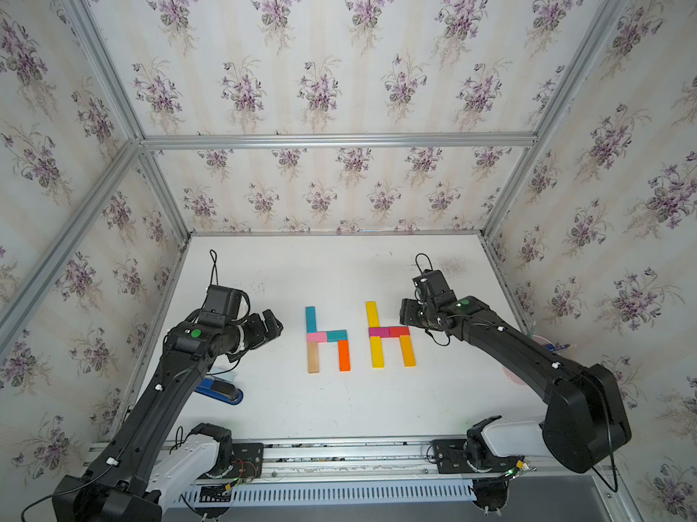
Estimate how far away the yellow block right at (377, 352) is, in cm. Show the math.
Actual span ≈ 10.0 cm
Endpoints: (377, 335), (377, 369)
Span in the image = 369 − 335 = 34 px
Focal length ≈ 320 px
Distance = focal length × actual span ÷ span in the image = 320 × 10.0 ÷ 34 = 94.1 cm
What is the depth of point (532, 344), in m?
0.51
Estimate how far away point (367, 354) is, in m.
0.92
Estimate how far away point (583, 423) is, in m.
0.42
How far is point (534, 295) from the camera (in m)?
1.03
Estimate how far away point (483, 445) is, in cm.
65.8
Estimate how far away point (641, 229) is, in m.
0.69
